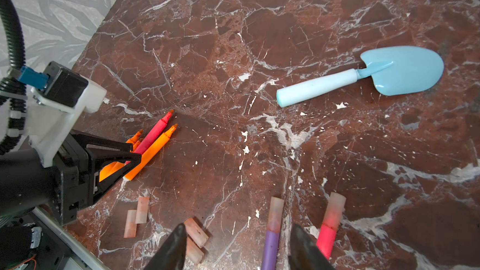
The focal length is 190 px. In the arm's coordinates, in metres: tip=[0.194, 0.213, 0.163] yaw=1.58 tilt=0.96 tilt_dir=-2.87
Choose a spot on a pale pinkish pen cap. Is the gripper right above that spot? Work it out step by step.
Pale pinkish pen cap: pixel (276, 202)
Going straight down, the gripper lands at: (276, 225)
Offset right in the image ≈ 0.002 m
Offset up in the image ≈ 0.024 m
Image right, in the arm's axes = (cos(yaw), sin(yaw)) = (cos(1.58), sin(1.58)) = (-0.009, 1.000)
Image up, in the arm's axes = (-sin(yaw), cos(yaw)) = (-1.000, -0.009)
Move = offset right * image right + offset up * image up = 0.002 * (-0.009, 1.000) + 0.024 * (-1.000, -0.009) = (-0.024, 0.002) m
New position = tip + move = (0.194, 0.213) + (-0.024, 0.002) = (0.170, 0.215) m
Length of the move = sqrt((-0.024)^2 + 0.002^2) = 0.024 m
Lined up (within 0.02 m)? 0.024 >= 0.02, so no
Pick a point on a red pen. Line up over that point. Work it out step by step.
Red pen: pixel (336, 199)
Going straight down, the gripper lands at: (276, 225)
Offset right in the image ≈ 0.069 m
Offset up in the image ≈ 0.023 m
Image right, in the arm's axes = (cos(yaw), sin(yaw)) = (cos(1.58), sin(1.58)) = (-0.009, 1.000)
Image up, in the arm's axes = (-sin(yaw), cos(yaw)) = (-1.000, -0.009)
Move = offset right * image right + offset up * image up = 0.069 * (-0.009, 1.000) + 0.023 * (-1.000, -0.009) = (-0.024, 0.069) m
New position = tip + move = (0.194, 0.213) + (-0.024, 0.069) = (0.170, 0.282) m
Length of the move = sqrt((-0.024)^2 + 0.069^2) = 0.073 m
Already lined up (within 0.02 m)? 0.073 >= 0.02, so no
